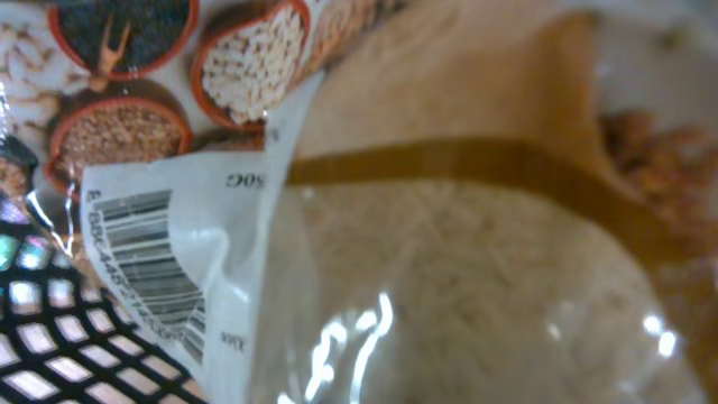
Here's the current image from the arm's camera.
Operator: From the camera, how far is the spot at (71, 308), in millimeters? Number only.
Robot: 264
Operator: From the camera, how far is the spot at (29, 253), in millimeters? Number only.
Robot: 241
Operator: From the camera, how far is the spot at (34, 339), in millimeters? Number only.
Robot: 233
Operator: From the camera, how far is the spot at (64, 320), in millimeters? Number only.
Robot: 255
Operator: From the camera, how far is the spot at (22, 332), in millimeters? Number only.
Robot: 231
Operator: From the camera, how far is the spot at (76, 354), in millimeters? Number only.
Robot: 244
